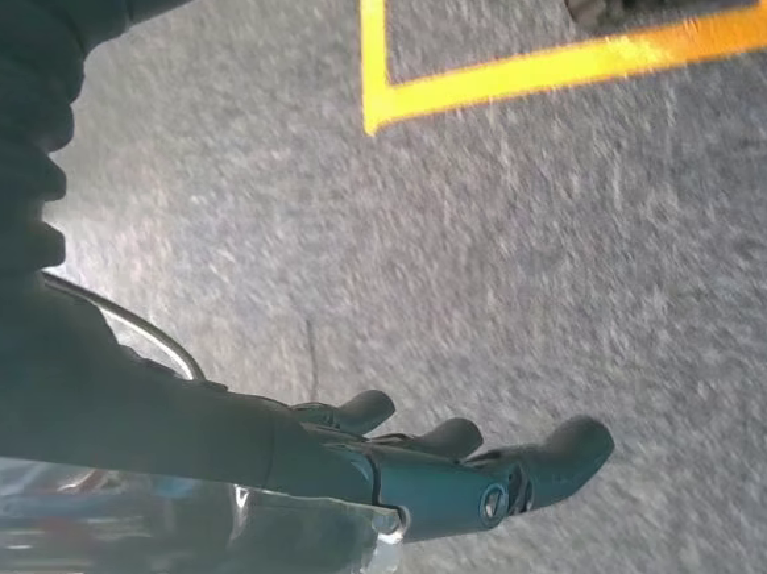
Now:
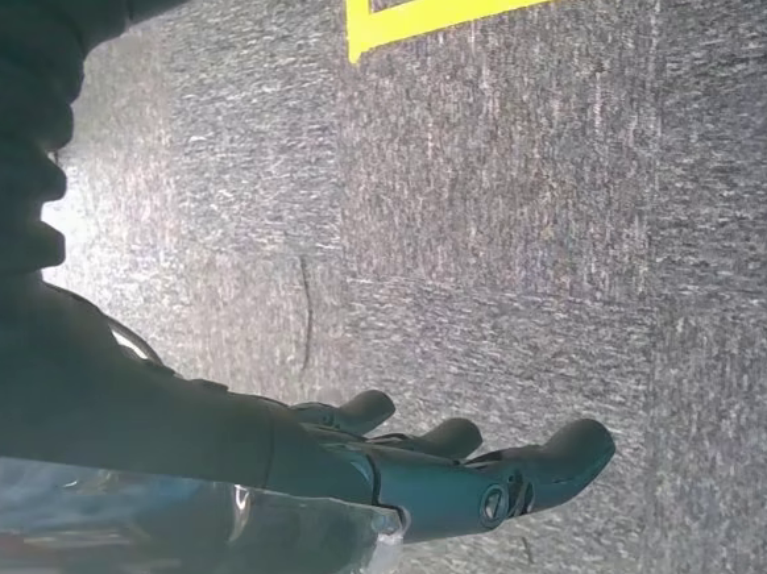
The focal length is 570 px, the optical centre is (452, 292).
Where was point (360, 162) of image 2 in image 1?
[373, 228]
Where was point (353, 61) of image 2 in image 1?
[369, 131]
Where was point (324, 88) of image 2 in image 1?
[338, 156]
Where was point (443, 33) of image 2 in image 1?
[461, 109]
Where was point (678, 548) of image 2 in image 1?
out of view
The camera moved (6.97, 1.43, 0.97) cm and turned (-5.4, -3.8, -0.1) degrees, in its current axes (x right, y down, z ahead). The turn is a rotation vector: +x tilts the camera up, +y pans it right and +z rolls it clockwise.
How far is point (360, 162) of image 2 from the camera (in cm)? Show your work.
In image 1: (373, 228)
Lens distortion: small
With the camera's turn undone = (373, 228) rotated by (5.4, 3.8, 0.1) degrees = (411, 173)
Disparity in x = 411 − 360 = 51 px
Pixels from centre = 411 − 452 = -41 px
Depth = (focal length × move right − pixels from centre × move ahead) / disparity = (570 × 6.97 − (-41) × 0.97) / 51 = (3972.9 − (-39.77)) / 51 = 4012.67 / 51 = 78.7 cm
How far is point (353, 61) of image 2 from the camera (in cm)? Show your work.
In image 1: (369, 131)
Lens distortion: small
With the camera's turn undone = (369, 131) rotated by (5.4, 3.8, 0.1) degrees = (406, 73)
Disparity in x = 406 − 353 = 53 px
Pixels from centre = 406 − 452 = -46 px
Depth = (focal length × move right − pixels from centre × move ahead) / disparity = (570 × 6.97 − (-46) × 0.97) / 53 = (3972.9 − (-44.62)) / 53 = 4017.52 / 53 = 75.8 cm
